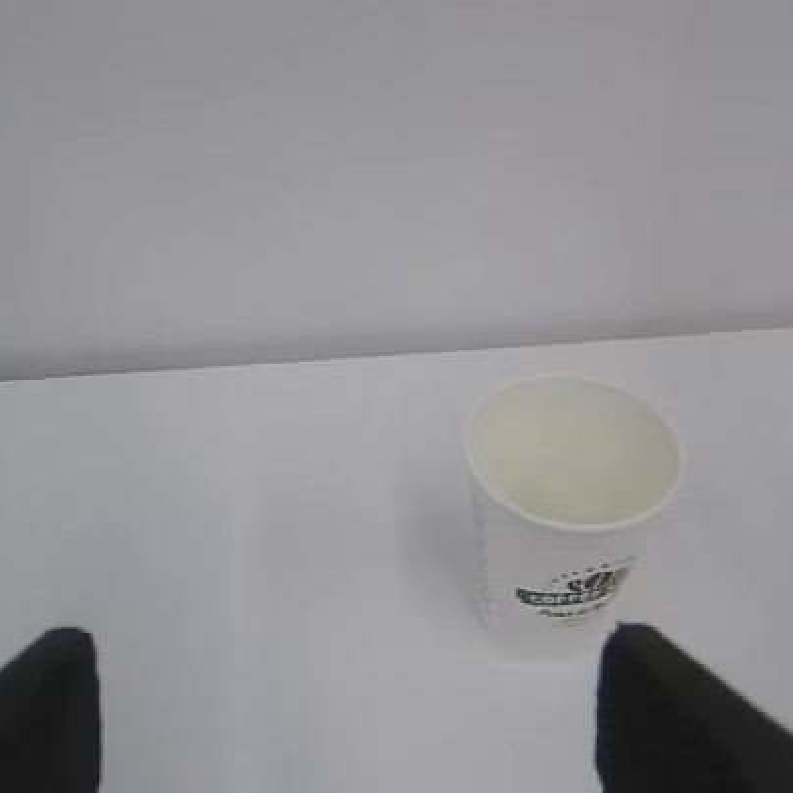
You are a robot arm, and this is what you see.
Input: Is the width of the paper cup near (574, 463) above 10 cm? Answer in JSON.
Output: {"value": false}
